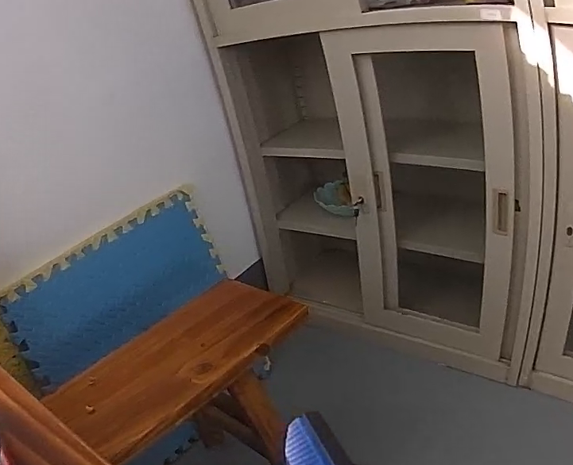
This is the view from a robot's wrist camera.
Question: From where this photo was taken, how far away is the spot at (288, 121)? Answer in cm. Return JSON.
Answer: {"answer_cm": 158.6}

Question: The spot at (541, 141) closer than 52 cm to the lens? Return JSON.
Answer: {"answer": false}

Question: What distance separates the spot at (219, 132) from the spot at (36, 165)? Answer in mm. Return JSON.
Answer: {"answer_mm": 571}

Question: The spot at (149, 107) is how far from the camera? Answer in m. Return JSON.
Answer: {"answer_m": 1.168}

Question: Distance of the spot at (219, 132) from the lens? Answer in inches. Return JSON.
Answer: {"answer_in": 54.2}

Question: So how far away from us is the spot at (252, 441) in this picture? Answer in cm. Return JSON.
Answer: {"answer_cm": 88.8}

